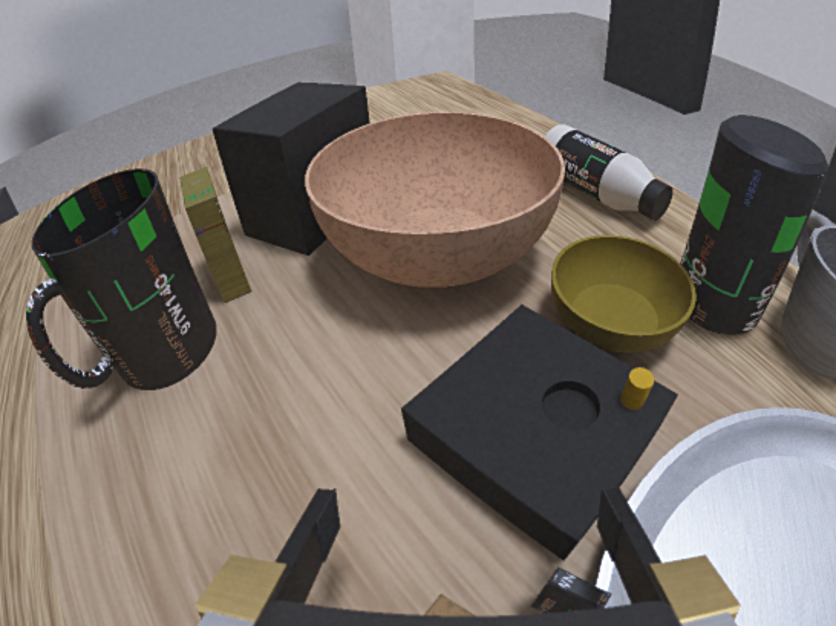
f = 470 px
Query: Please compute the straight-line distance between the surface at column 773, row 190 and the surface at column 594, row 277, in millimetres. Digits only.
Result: 127
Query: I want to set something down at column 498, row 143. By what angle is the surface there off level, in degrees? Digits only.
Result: 79
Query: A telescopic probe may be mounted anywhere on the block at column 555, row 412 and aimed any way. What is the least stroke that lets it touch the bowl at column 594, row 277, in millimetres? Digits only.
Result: 7
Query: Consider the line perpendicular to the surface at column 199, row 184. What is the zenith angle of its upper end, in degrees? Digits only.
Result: 0
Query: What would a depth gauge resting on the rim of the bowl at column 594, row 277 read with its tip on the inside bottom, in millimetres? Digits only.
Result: 28
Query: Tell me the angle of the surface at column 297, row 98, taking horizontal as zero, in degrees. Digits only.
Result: 0
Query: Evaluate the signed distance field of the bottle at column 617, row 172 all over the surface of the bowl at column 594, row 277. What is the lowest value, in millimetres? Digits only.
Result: 61
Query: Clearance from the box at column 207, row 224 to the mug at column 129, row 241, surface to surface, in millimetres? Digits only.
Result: 10
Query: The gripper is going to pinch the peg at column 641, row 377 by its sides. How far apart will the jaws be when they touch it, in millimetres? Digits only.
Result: 11
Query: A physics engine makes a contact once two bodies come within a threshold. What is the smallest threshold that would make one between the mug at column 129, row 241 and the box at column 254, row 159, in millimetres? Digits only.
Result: 73
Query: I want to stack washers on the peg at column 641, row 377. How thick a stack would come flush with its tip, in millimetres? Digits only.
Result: 16
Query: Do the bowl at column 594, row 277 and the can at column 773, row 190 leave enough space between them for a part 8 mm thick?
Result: No.
